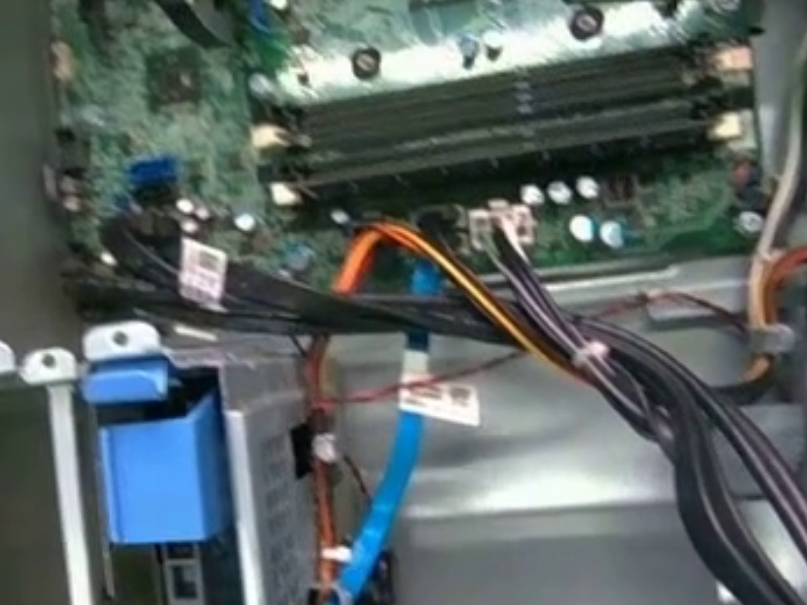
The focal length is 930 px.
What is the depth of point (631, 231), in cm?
30.7
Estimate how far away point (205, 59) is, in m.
0.342
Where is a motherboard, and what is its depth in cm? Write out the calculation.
Position in the image: (340, 12)
Edge pixels: (54, 39), (750, 39)
Size in pixels = 750 − 54 = 696 px
Physical size ≈ 24.5 cm
Depth = focal length × physical size ÷ size in pixels = 930 × 24.5 ÷ 696 = 32.7 cm
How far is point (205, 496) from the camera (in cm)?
20.1
